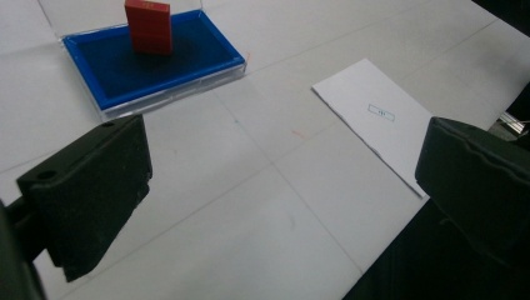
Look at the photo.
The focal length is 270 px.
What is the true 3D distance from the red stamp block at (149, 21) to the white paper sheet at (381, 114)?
23.8 cm
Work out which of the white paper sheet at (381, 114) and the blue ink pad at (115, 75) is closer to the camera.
the blue ink pad
